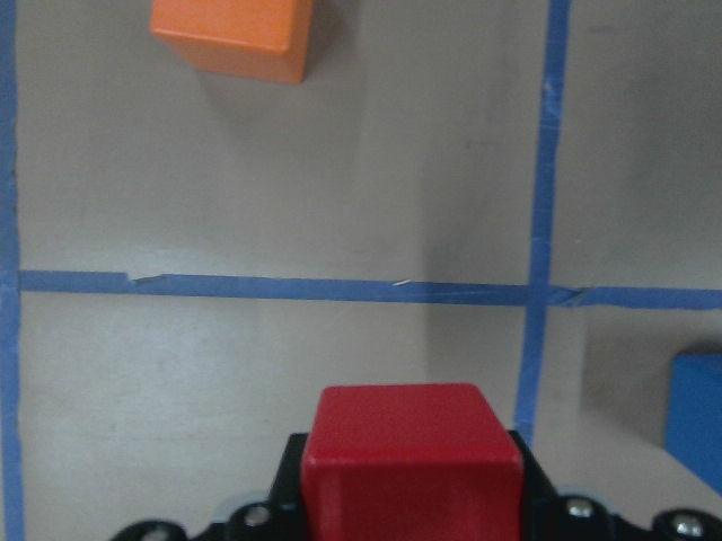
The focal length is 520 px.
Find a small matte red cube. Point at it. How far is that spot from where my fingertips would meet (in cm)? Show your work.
Where the fingertips would meet: at (401, 459), depth ≈ 16.0 cm
Small matte red cube: at (410, 462), depth ≈ 12.5 cm
Forward = object depth - fingertip depth = 12.5 - 16.0 = -3.5 cm
Right of the fingertips ≈ -0.1 cm
Down from the fingertips ≈ -1.2 cm
Distance = √(forward² + right² + down²) = √((-3.5)² + (-0.1)² + (-1.2)²) = 3.7 cm
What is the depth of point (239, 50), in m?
0.189
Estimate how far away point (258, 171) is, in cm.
23.7
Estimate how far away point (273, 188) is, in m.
0.238
